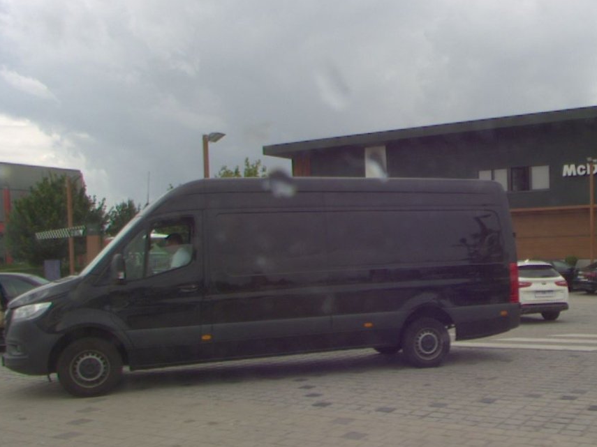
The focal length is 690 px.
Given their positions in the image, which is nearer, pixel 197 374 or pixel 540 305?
pixel 197 374

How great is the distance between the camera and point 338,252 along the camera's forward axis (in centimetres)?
927

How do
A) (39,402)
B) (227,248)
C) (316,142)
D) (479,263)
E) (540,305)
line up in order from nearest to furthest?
(39,402) → (227,248) → (479,263) → (540,305) → (316,142)

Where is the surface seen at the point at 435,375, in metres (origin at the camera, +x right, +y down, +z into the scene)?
(1.78, 1.91, 8.72)

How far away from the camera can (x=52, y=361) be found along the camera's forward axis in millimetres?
8972

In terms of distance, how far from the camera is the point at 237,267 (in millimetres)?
8961

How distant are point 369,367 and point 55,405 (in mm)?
3937

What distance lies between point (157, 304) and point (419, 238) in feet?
11.6

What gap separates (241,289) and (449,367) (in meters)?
3.04

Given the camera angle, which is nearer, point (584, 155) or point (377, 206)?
point (377, 206)

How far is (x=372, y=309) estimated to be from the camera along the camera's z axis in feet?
30.5

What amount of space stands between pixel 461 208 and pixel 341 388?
3.22m

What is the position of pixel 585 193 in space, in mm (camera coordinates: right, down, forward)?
(16645, -1769, 38058)

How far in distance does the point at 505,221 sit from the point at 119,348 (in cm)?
549

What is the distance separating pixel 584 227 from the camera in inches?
1497

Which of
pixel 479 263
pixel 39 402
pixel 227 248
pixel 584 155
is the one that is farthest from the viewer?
pixel 584 155

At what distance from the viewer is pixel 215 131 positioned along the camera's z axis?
80.9 feet

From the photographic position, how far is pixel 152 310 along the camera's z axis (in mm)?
8749

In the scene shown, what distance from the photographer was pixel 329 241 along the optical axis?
9242 mm

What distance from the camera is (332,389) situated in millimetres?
8228

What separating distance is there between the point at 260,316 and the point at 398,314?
1889 mm

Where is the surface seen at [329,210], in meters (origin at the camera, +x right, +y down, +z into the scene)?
(0.44, -0.17, 9.29)
